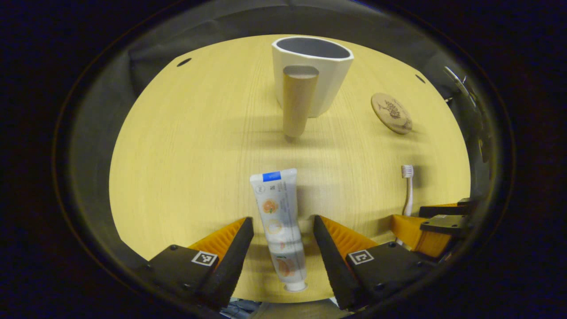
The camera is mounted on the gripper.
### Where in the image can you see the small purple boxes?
I can't see the small purple boxes here.

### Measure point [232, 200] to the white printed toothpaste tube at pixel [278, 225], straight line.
Straight line: 2.6 inches.

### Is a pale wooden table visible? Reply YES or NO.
YES

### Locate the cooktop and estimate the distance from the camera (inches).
I don't see the cooktop anywhere in the frame.

